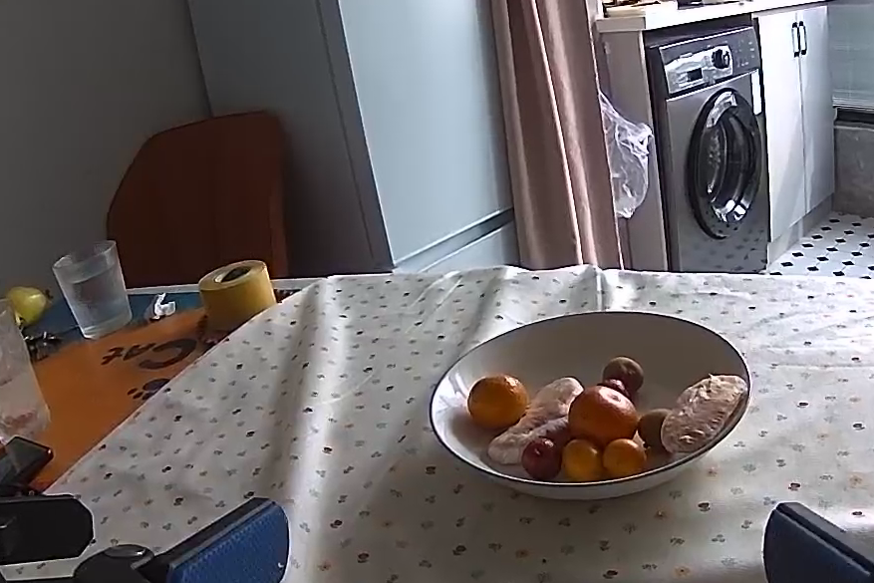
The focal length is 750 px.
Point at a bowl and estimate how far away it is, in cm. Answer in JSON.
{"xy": [676, 351], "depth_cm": 52.5}
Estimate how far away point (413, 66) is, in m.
1.26
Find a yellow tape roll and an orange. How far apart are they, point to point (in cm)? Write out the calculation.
Yellow tape roll: at (238, 293), depth ≈ 74.8 cm
Orange: at (498, 401), depth ≈ 48.9 cm
Gap in the image plane ≈ 29.6 cm
Depth gap = 74.8 - 48.9 = 25.9 cm
Total distance = √(gap in the image plane² + depth gap²) = √(29.6² + 25.9²) = 39.3 cm
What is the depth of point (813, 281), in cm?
65.7
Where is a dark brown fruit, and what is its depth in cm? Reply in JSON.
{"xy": [631, 369], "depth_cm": 51.5}
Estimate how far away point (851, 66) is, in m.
2.70
